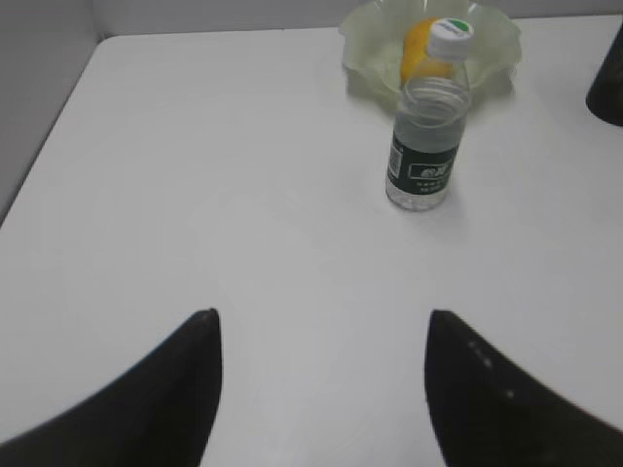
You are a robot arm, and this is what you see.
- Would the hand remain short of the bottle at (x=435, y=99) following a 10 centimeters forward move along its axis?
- Yes.
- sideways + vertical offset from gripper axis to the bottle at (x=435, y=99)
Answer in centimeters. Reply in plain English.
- To line the gripper up with the bottle at (x=435, y=99) in its own frame, it should move 8.9 centimeters right and 2.7 centimeters up.
